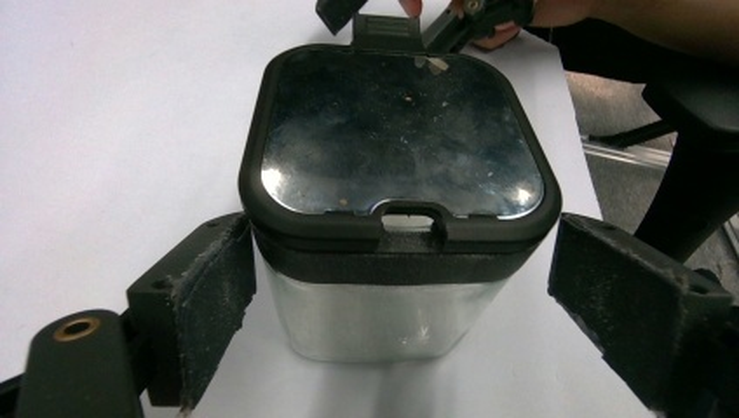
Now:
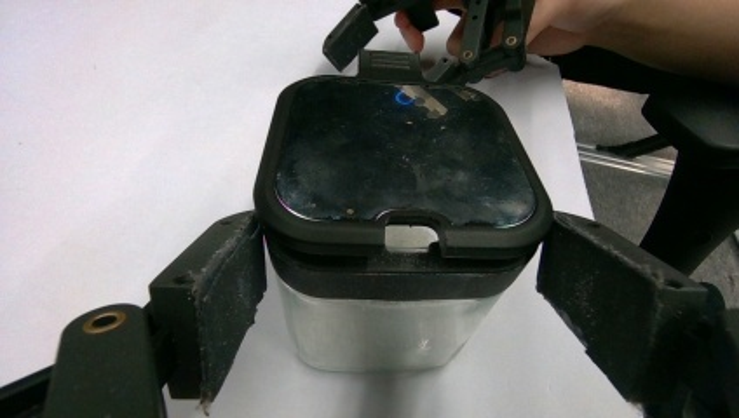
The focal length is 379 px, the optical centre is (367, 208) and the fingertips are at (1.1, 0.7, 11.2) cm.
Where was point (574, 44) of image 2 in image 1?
[576, 14]
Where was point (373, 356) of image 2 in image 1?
[370, 344]
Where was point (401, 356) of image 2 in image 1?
[400, 344]
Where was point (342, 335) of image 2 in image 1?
[336, 322]
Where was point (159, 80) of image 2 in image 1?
[141, 56]
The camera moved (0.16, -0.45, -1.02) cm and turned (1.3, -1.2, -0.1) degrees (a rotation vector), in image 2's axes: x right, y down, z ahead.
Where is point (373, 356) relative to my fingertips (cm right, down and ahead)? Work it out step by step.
Same point in image 1: (370, 344)
Lens distortion: small
With the camera's turn undone = (370, 344) rotated by (-1.3, 1.2, 0.1) degrees = (378, 354)
Parallax in x = 378 − 373 = 5 px, too small to triangulate
Estimated depth ≈ 12.6 cm
Right of the camera = (x − centre x) × depth / focal length = (373 − 367) × 12.6 / 379 = 0.2 cm
Down from the camera = (y − centre y) × depth / focal length = (356 − 208) × 12.6 / 379 = 4.9 cm
From the fingertips = (right, down, depth) − fingertips = (0.2, 4.9, 12.6) − (1.1, 0.7, 11.2) = (-0.9, 4.2, 1.4) cm
Between the fingers? no
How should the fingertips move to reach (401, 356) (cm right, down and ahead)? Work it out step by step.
Same point in image 1: (400, 344)
Lens distortion: small
With the camera's turn undone = (400, 344) rotated by (-1.3, 1.2, 0.1) degrees = (408, 354)
Parallax in x = 408 − 401 = 7 px, too small to triangulate
Estimated depth ≈ 13.6 cm
Right of the camera = (x − centre x) × depth / focal length = (401 − 367) × 13.6 / 379 = 1.2 cm
Down from the camera = (y − centre y) × depth / focal length = (356 − 208) × 13.6 / 379 = 5.3 cm
From the fingertips = (right, down, depth) − fingertips = (1.2, 5.3, 13.6) − (1.1, 0.7, 11.2) = (0.1, 4.6, 2.4) cm
Between the fingers? no
